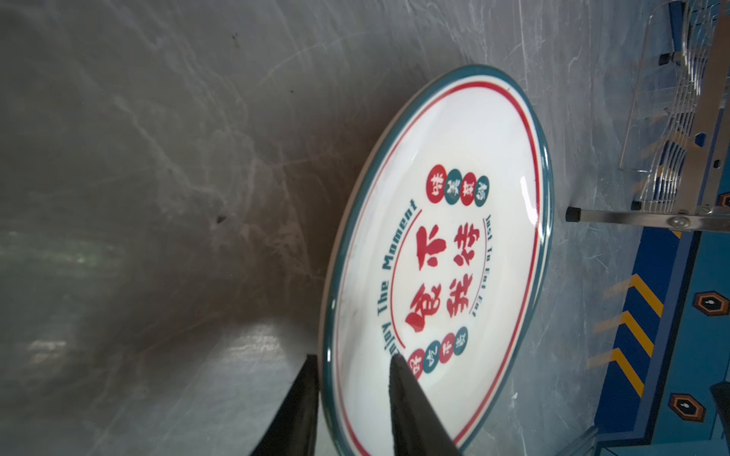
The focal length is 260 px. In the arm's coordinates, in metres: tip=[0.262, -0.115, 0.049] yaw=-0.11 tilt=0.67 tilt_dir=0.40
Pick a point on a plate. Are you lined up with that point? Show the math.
Plate: at (439, 258)
Where the gripper would land if lowered vertically: (349, 359)
Offset right in the image ≈ 0.073 m
Offset up in the image ≈ 0.022 m
Image right, in the arm's axes = (cos(yaw), sin(yaw)) = (cos(-0.11), sin(-0.11)) = (0.994, -0.110)
Image up, in the arm's axes = (-sin(yaw), cos(yaw)) = (0.110, 0.994)
Move = offset right × image right + offset up × image up = 0.073 × (0.994, -0.110) + 0.022 × (0.110, 0.994) = (0.075, 0.014) m
Goal = tip + move = (0.262, -0.115) + (0.075, 0.014) = (0.337, -0.101) m
Distance to move = √(0.075² + 0.014²) = 0.076 m
Lined up (within 0.02 m)? 0.076 ≥ 0.02, so no
